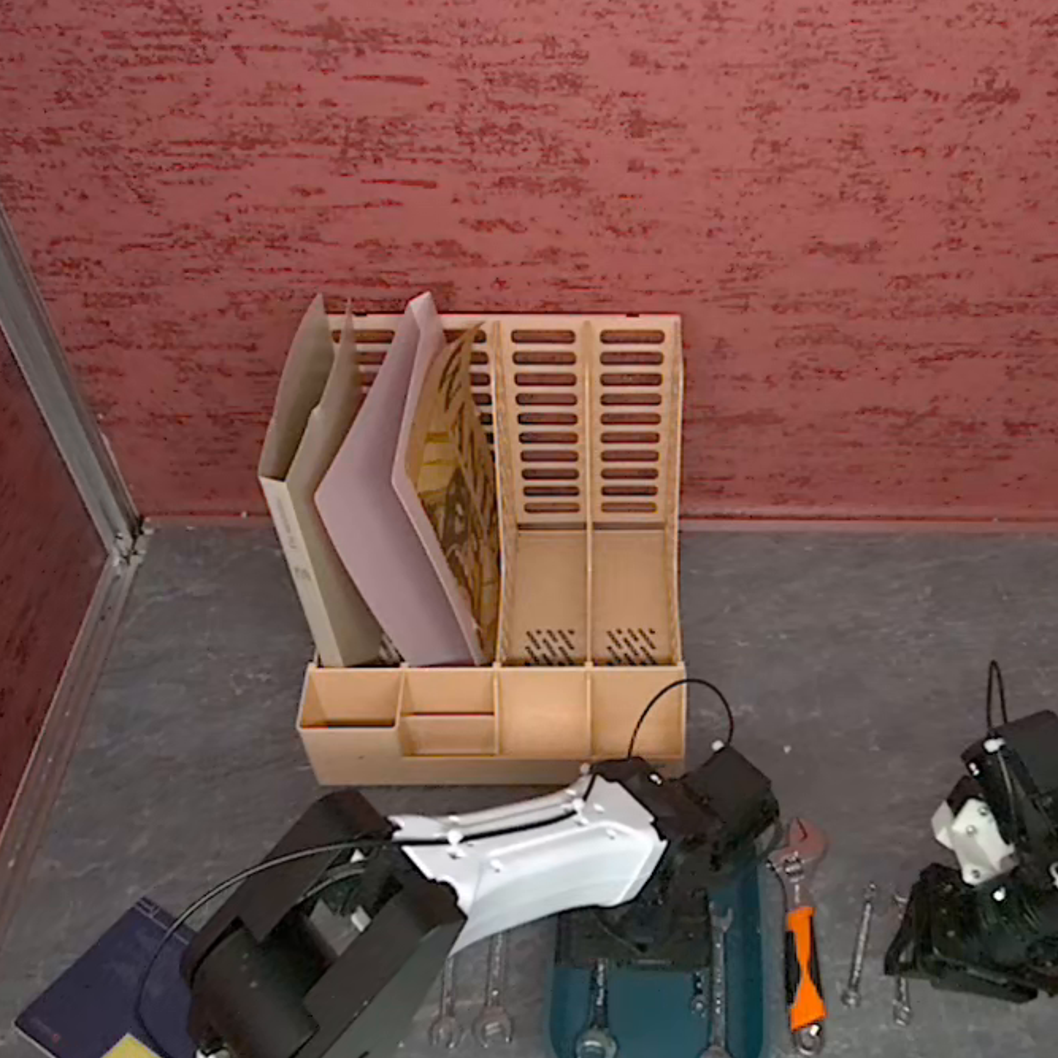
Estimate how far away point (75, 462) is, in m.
1.18
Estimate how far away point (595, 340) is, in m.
1.03
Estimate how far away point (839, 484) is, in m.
1.23
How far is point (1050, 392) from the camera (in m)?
1.14
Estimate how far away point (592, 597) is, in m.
1.15
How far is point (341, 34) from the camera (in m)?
0.87
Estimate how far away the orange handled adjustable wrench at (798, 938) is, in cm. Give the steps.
Opposite edges: (795, 820), (802, 1055)
Physical span ~ 19.3 cm
Span in the image = sqrt((802 - 795)**2 + (1055 - 820)**2) = 235 px
Focal length ~ 1150 px
Depth = focal length * physical span / span in the image = 1150 * 19.3 / 235 = 94.4 cm
